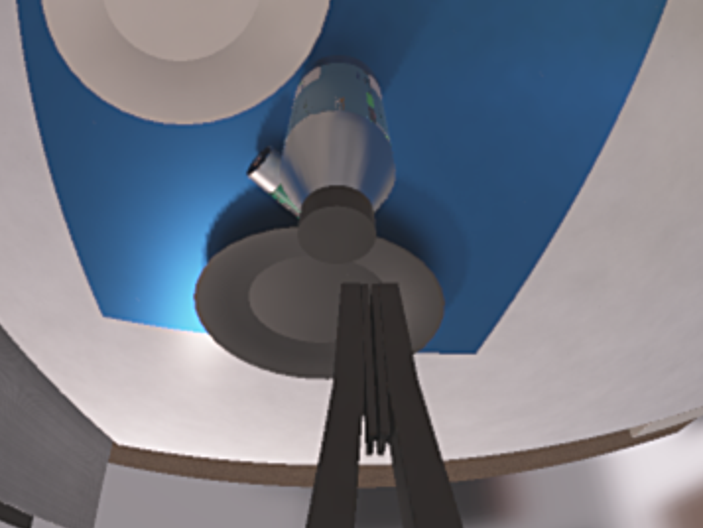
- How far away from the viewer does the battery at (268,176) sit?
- about 10.5 inches
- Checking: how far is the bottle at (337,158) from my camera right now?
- about 6.5 inches
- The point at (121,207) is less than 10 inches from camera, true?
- no
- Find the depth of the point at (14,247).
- about 13.7 inches
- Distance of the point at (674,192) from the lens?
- about 12.3 inches
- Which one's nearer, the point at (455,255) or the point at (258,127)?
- the point at (258,127)
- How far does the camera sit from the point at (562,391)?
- about 23.5 inches
